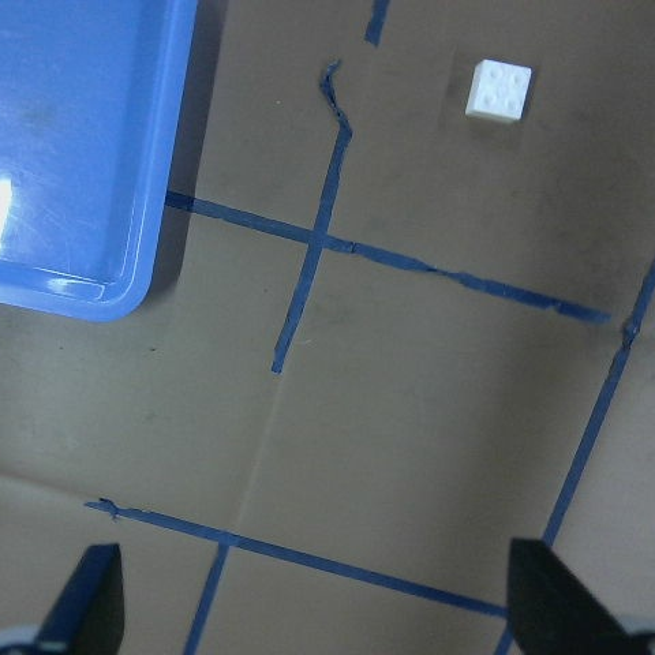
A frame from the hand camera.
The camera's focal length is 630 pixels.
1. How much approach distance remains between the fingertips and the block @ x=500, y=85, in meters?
0.269 m.
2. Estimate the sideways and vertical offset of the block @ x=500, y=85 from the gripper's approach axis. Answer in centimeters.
13.8 cm to the right / 18.5 cm up.
